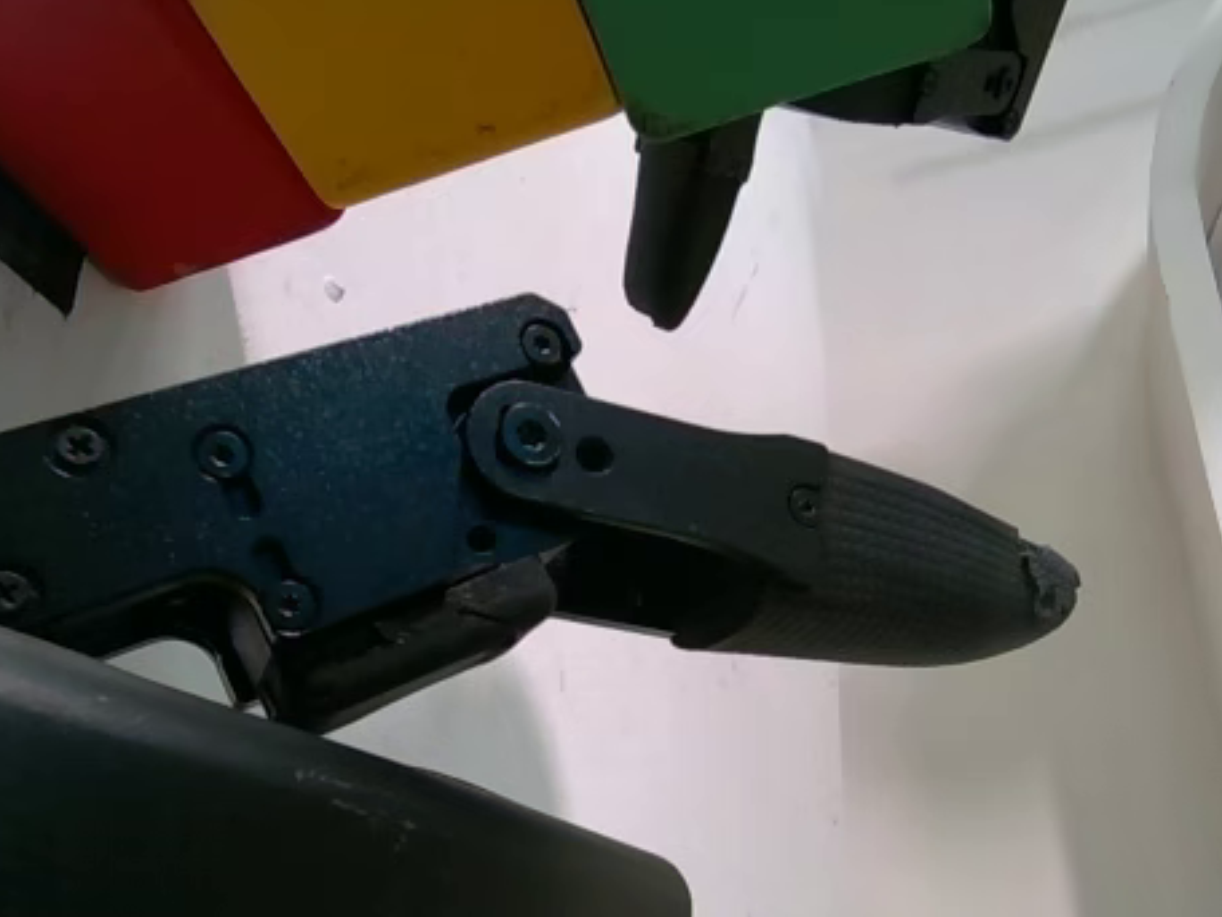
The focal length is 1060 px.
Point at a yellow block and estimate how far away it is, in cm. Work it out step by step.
Position in the image: (395, 76)
Edge pixels: (245, 84), (609, 84)
Span in pixels = 609 - 245 = 364 px
Real span ~ 5.0 cm
Depth = focal length * real span / span in pixels = 1060 * 5.0 / 364 = 14.6 cm
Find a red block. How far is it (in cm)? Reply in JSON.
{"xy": [79, 71], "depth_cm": 14.4}
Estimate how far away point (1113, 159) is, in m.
0.813
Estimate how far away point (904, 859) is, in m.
0.689
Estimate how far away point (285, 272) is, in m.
0.223
